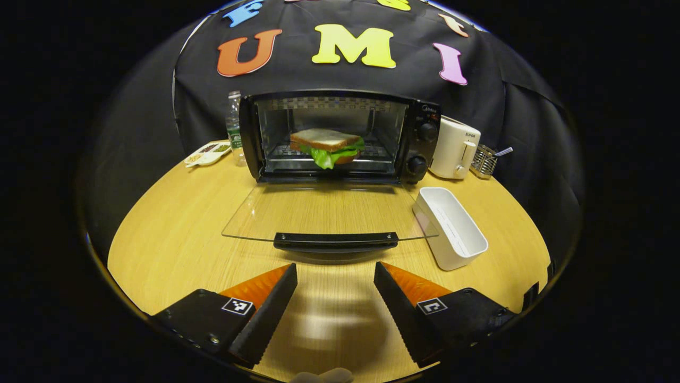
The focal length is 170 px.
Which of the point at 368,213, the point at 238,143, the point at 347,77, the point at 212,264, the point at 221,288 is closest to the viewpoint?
the point at 221,288

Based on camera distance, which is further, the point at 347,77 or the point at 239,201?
the point at 347,77

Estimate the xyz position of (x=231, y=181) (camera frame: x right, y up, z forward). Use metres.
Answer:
(-0.237, 0.035, 0.322)

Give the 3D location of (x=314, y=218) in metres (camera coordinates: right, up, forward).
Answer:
(-0.037, -0.040, 0.254)

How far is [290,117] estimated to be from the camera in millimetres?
389

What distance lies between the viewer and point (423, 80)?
0.477 m

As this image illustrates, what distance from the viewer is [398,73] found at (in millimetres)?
473

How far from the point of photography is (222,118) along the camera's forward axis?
53.7cm

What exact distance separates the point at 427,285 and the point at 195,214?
364 millimetres

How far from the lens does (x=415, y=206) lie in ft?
0.848

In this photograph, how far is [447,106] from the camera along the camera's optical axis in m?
0.537

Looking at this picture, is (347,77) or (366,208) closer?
(366,208)

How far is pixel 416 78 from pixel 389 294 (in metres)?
0.782

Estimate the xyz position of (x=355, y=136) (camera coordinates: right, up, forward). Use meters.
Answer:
(0.032, 0.123, 0.296)

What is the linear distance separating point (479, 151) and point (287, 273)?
2.022 ft

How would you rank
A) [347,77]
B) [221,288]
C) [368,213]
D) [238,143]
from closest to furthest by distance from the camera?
[221,288], [368,213], [238,143], [347,77]

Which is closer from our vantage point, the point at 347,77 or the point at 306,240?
the point at 306,240

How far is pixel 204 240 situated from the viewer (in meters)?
0.195

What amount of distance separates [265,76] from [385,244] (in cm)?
73.9

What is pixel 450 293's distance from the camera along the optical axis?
6.8 cm

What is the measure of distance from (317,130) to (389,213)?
0.236 metres

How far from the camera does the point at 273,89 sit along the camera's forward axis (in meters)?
0.499

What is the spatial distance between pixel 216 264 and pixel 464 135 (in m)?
0.524
